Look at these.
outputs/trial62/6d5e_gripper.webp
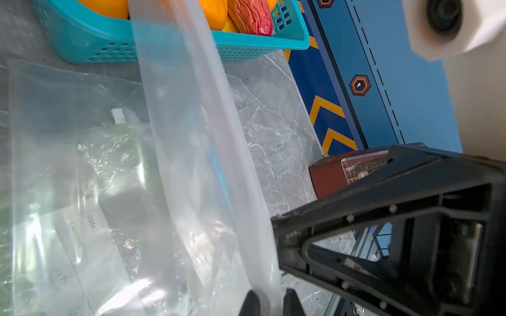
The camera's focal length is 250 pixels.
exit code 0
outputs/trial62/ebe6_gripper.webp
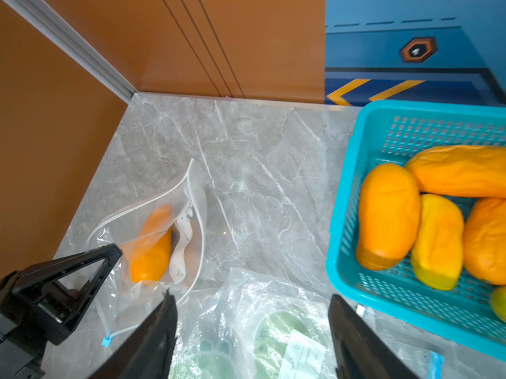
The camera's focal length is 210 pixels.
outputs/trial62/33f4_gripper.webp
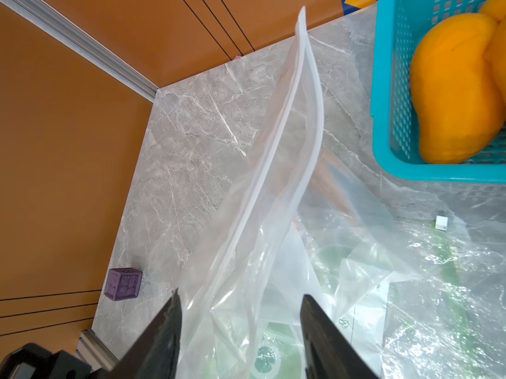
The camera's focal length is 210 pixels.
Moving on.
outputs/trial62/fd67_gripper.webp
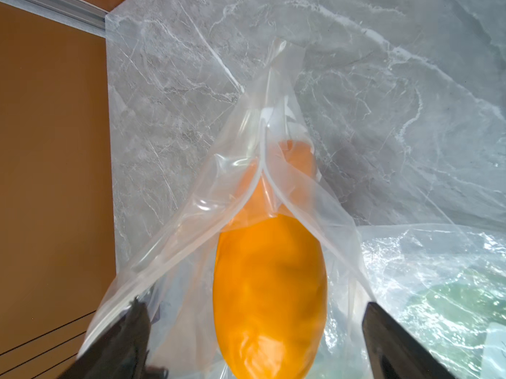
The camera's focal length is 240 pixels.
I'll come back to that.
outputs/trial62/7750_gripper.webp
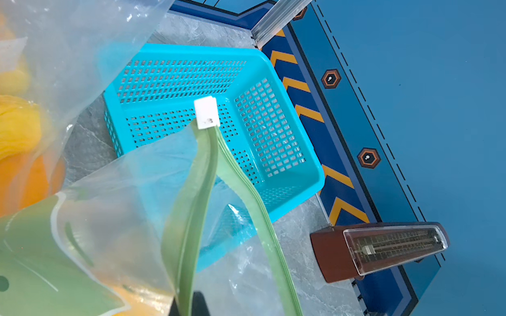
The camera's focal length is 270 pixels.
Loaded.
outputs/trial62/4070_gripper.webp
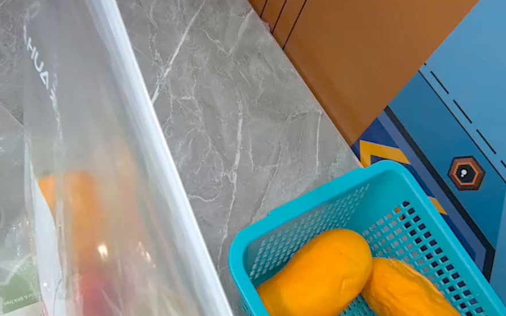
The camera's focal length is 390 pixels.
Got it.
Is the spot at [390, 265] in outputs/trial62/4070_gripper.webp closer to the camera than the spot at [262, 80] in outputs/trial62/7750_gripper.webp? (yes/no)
yes
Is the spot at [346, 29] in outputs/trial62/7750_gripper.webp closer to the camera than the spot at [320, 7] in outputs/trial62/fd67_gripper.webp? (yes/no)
no
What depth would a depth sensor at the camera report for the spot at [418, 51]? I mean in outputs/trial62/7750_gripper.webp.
62.3cm
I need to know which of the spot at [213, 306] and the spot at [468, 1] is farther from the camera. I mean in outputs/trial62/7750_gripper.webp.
the spot at [468, 1]
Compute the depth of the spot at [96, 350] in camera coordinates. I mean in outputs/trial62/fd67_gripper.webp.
7.4cm
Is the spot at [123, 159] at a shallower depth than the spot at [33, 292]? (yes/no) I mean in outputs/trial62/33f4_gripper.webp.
no
